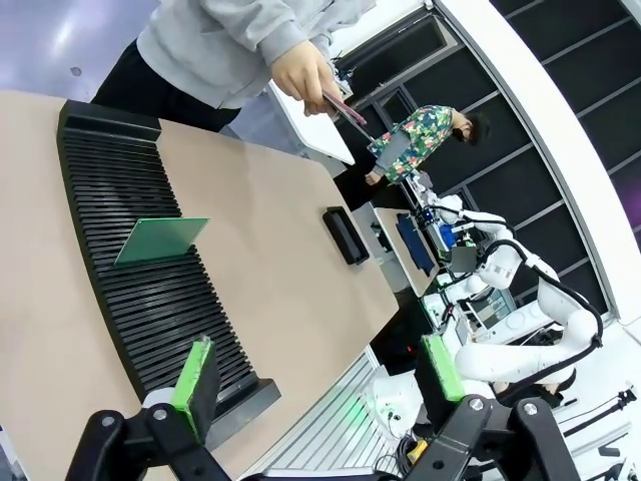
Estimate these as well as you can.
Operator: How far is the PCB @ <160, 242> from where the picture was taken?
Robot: Around 16.5 in
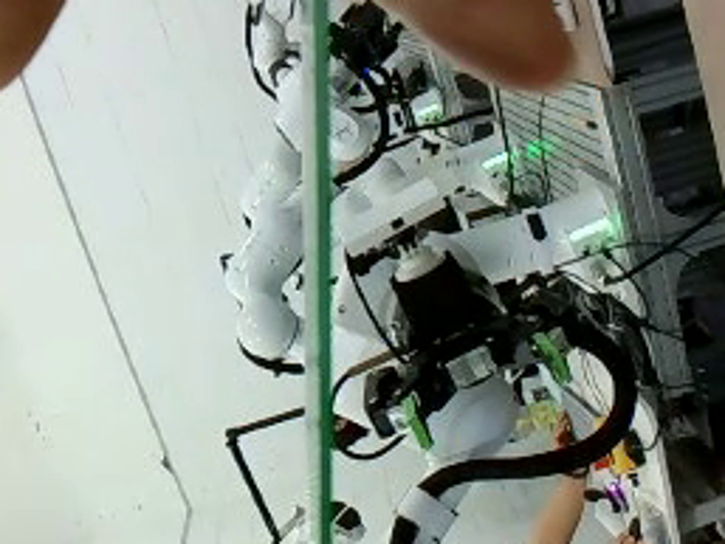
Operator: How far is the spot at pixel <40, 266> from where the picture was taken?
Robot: Around 210.0 in
